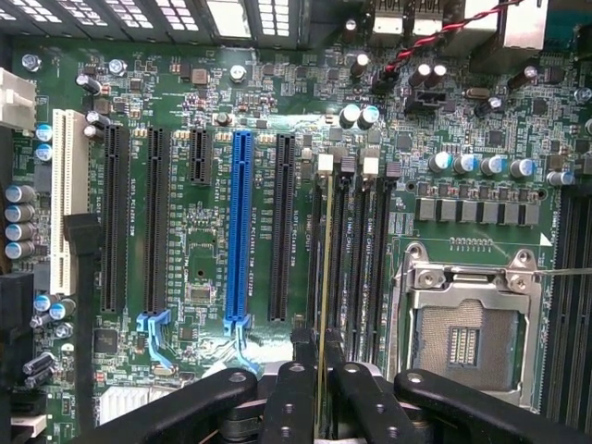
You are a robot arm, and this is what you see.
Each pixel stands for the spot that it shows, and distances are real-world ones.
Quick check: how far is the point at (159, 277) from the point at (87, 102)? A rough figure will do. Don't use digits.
nine centimetres

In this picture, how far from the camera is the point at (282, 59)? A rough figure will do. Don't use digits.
eighteen centimetres

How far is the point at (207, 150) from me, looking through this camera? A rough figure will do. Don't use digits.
eighteen centimetres

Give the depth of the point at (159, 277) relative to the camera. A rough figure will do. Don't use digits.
eighteen centimetres

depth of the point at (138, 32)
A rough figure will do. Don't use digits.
seventeen centimetres

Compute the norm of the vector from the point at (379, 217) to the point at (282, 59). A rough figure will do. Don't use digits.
nine centimetres

